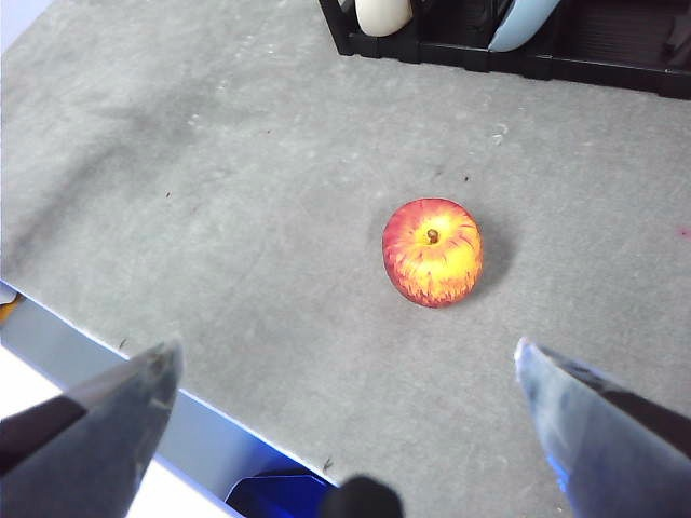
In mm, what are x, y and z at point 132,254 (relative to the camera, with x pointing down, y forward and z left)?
(-3, 478, 217)

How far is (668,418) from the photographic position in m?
0.091

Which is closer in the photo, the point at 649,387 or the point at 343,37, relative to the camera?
the point at 649,387

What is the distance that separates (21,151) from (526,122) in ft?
1.980

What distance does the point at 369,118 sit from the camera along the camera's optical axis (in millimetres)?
472

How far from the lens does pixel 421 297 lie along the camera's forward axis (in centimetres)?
33.0

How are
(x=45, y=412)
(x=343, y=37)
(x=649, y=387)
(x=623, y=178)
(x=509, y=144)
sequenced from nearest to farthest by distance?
(x=45, y=412) → (x=649, y=387) → (x=623, y=178) → (x=509, y=144) → (x=343, y=37)

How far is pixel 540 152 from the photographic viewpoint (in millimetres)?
401

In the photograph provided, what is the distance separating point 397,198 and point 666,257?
20.2 centimetres

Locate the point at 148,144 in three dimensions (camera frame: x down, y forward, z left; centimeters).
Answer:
(-12.8, 55.1, 23.2)

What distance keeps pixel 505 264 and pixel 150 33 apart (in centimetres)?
57.6

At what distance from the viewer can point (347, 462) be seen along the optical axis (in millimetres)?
332

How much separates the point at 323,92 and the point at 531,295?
11.86 inches

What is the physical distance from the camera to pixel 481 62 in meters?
0.450

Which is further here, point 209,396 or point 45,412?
point 209,396

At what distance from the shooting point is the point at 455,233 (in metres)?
0.318

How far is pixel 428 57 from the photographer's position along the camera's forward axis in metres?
0.479

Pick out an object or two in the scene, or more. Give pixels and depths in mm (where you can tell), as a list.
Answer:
- yellow plate [382,14]
- black plate rack [563,49]: 429 mm
- red-and-yellow apple [433,250]: 315 mm
